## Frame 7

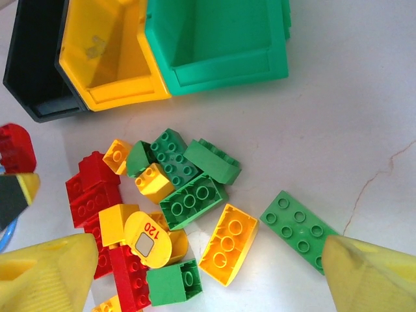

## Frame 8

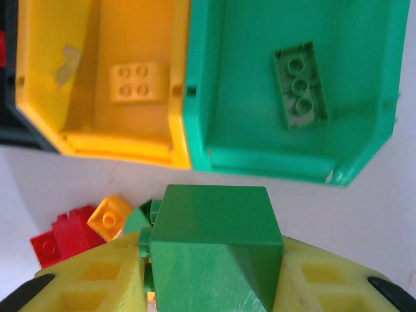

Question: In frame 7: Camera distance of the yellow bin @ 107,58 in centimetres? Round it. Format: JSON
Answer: {"value_cm": 34}

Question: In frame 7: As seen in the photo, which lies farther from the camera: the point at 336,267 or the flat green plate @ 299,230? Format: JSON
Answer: {"value": "flat green plate @ 299,230"}

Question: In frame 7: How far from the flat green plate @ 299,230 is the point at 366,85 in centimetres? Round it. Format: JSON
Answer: {"value_cm": 14}

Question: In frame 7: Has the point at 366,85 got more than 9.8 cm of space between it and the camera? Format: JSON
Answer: {"value": true}

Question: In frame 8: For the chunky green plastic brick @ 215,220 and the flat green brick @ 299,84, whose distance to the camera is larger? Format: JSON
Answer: {"value": "flat green brick"}

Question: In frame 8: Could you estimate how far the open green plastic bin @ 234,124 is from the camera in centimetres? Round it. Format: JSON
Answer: {"value_cm": 23}

